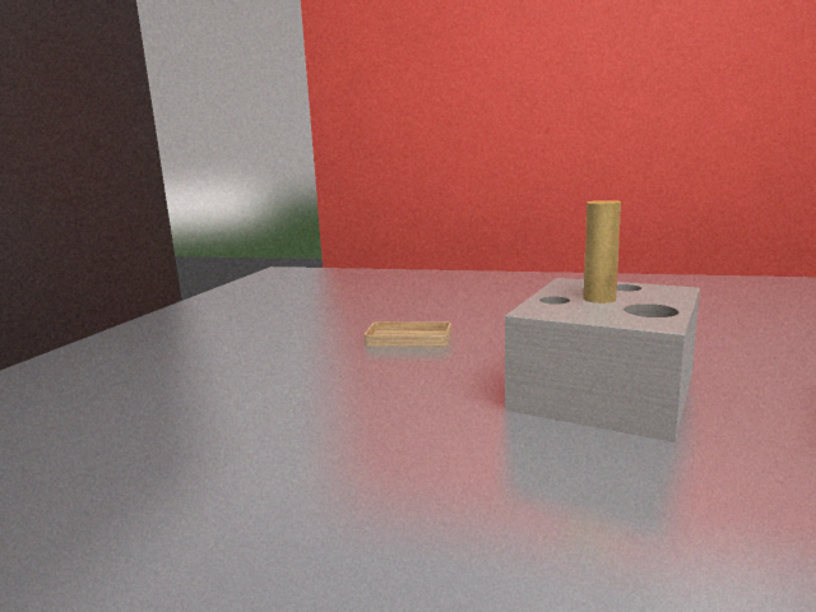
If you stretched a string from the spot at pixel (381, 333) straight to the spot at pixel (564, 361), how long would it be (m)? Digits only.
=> 0.226
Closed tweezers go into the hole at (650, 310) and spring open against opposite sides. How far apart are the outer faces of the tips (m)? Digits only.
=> 0.032
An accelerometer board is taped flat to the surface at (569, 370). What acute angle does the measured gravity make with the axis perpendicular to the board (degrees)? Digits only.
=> 90
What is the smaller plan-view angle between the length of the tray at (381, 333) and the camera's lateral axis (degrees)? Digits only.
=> 10
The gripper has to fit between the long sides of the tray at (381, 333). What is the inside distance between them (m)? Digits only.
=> 0.039
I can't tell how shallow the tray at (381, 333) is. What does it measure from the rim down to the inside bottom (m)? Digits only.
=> 0.008
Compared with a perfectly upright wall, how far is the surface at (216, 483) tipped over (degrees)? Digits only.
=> 90
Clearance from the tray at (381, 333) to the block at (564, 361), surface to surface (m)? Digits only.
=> 0.090
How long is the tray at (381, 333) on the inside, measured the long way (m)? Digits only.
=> 0.070
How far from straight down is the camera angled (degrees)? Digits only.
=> 75
